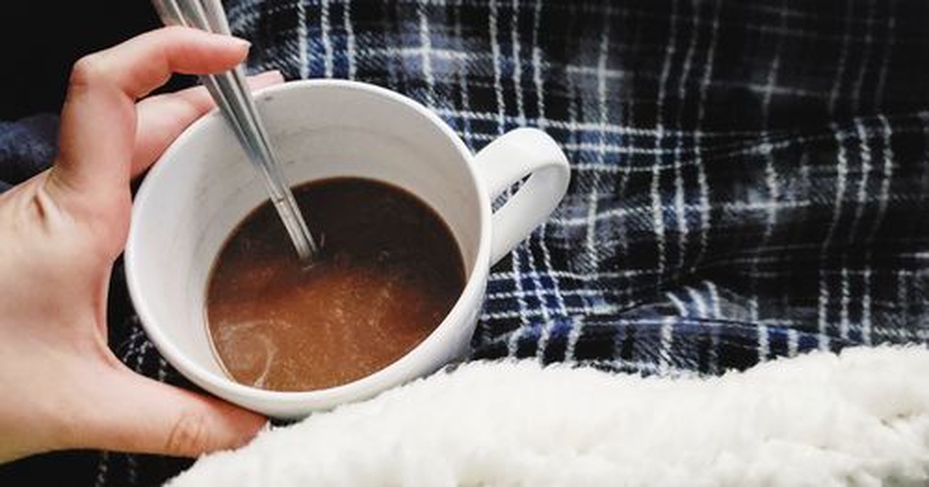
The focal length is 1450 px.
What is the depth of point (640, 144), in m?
0.466
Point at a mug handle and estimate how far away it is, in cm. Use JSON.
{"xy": [530, 194], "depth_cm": 38.6}
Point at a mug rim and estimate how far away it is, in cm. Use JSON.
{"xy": [340, 389], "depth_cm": 34.7}
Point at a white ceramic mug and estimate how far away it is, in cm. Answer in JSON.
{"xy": [307, 155], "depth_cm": 40.6}
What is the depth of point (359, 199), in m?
0.416
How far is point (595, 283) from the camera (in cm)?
45.0
